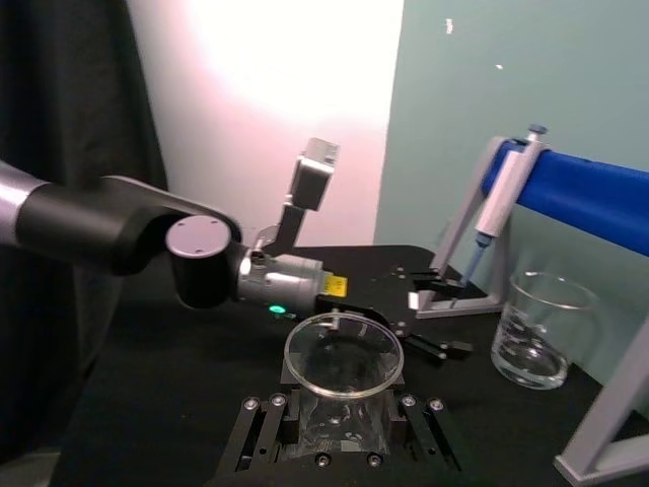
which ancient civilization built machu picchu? the inca
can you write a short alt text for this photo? a robot arm and glass containers on a black table, with a pipette hanging on a stand.
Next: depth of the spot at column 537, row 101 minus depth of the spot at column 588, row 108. It's 7.9 centimeters deeper.
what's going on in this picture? a gripper holds a clear glass container in the foreground while another robot arm reaches in from the left, with a pipette on a blue and grey stand and a second glass to the right.
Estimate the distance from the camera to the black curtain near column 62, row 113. Somewhere near 76.5 centimeters.
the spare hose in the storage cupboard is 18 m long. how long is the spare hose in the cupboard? 18 m
